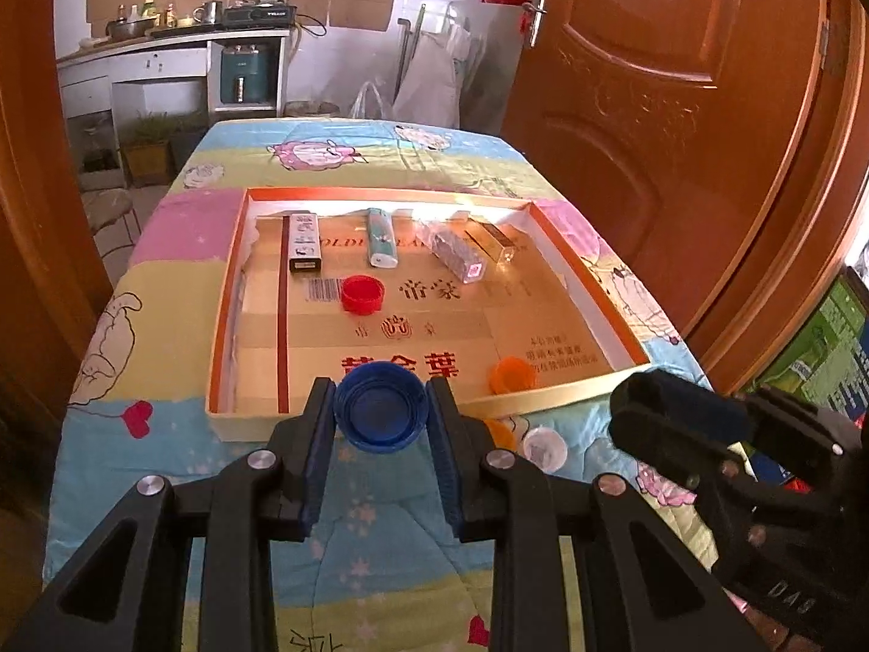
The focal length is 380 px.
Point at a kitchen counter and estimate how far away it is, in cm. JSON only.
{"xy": [173, 42], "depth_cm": 111.2}
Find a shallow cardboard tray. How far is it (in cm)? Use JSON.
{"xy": [587, 392], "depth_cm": 22.3}
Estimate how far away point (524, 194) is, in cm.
48.5
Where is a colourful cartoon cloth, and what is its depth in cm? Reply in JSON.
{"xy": [386, 554], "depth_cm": 15.4}
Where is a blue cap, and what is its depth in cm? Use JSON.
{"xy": [380, 407], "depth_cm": 12.1}
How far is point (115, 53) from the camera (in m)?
1.063
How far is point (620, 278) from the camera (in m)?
0.367
